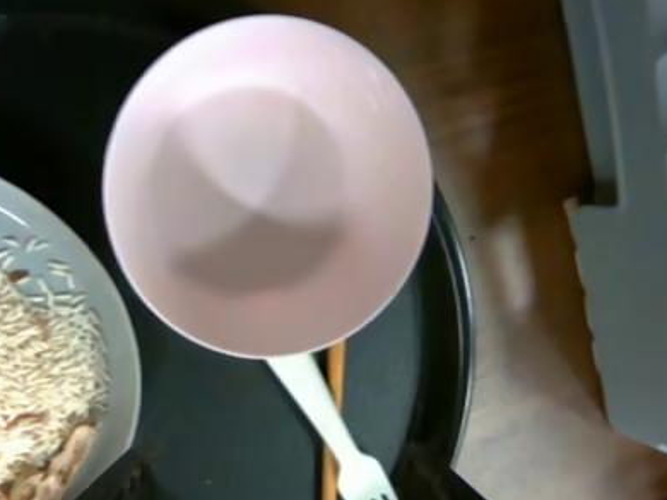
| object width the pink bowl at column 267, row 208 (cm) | 12 |
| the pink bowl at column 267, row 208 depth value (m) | 0.24 |
